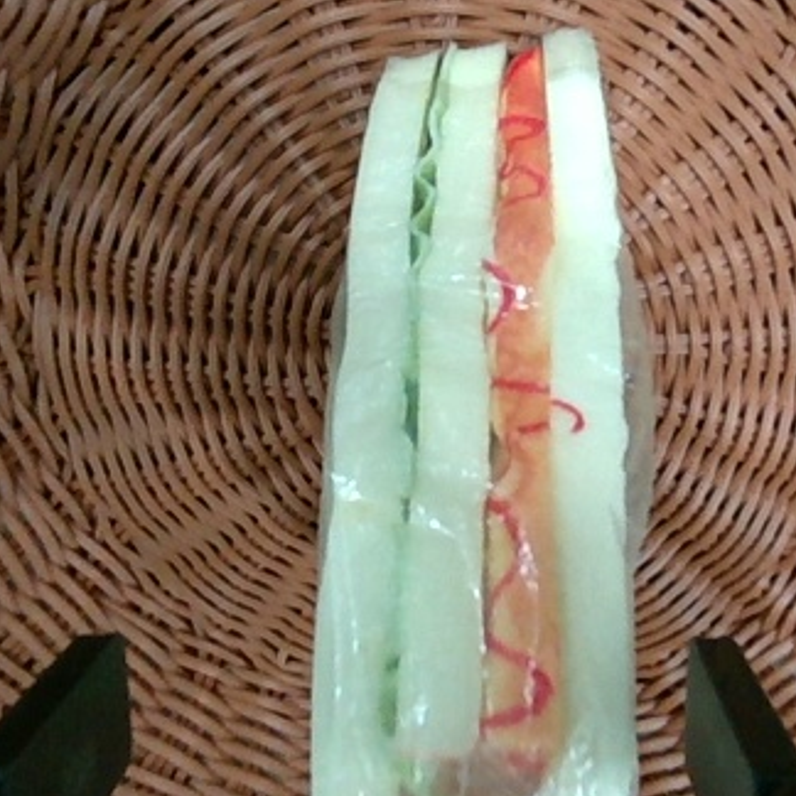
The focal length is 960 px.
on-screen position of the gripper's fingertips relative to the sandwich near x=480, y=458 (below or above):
Below.
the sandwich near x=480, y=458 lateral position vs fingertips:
Right 1.1cm.
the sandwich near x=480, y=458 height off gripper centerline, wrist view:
Up 3.6cm.
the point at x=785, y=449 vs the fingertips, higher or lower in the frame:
Higher.
